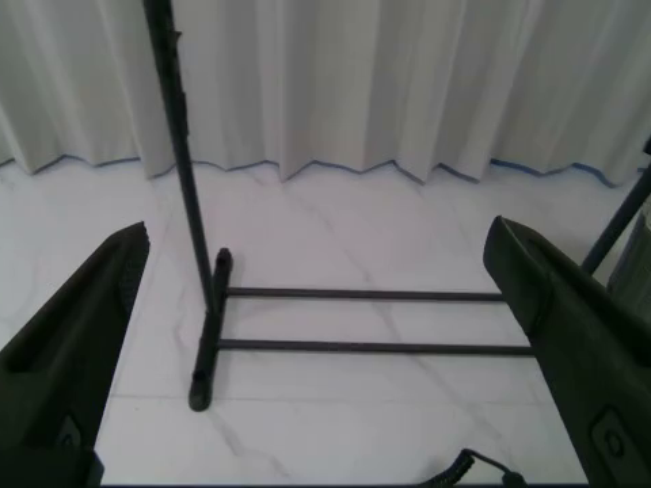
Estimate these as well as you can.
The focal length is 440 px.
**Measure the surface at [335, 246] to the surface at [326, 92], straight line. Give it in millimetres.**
about 454 millimetres

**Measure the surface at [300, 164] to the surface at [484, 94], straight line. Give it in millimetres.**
about 559 millimetres

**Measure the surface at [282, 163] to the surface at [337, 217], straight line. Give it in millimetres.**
about 242 millimetres

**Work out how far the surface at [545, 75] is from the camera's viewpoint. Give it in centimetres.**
about 127.0 centimetres

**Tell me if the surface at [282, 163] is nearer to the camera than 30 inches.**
no

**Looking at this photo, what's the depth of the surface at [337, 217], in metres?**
about 1.255 metres

